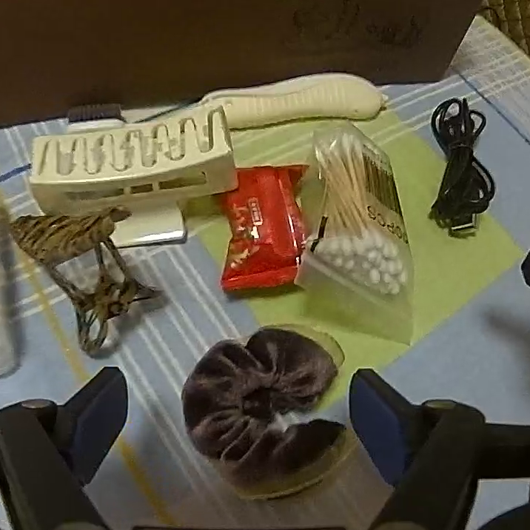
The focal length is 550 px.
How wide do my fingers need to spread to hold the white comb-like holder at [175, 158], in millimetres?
34 millimetres
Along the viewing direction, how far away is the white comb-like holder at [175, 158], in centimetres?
21.8 centimetres
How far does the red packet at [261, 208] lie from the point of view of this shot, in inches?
9.3 inches
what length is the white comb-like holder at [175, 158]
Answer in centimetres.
8.2 centimetres
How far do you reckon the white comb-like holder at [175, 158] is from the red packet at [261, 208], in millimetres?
43 millimetres
